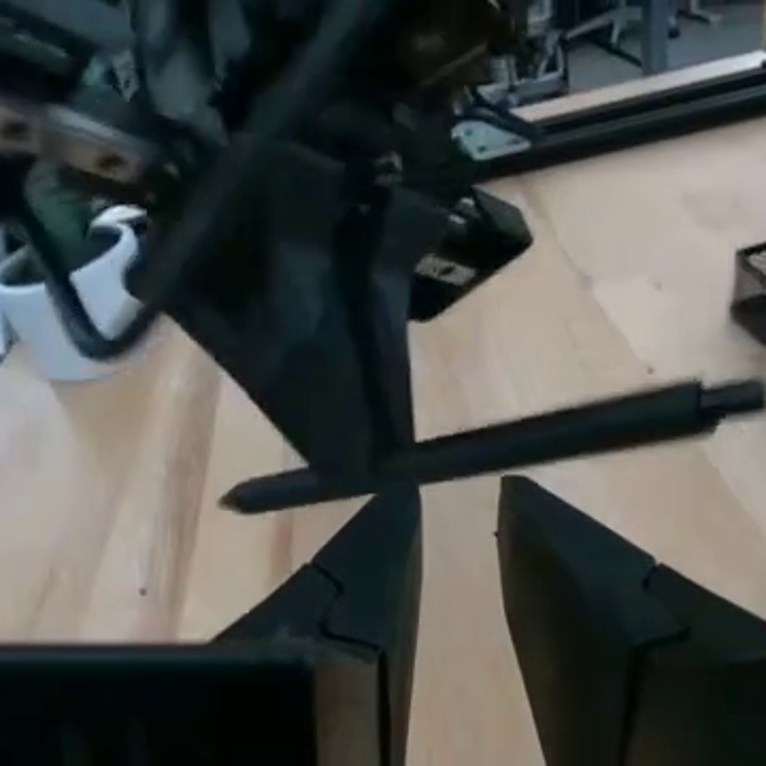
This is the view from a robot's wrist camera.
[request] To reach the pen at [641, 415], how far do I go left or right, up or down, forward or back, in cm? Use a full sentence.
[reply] Relative to the gripper's fingertips, the pen at [641, 415] is positioned 3.3 centimetres right, 1.0 centimetres up and 1.2 centimetres forward.
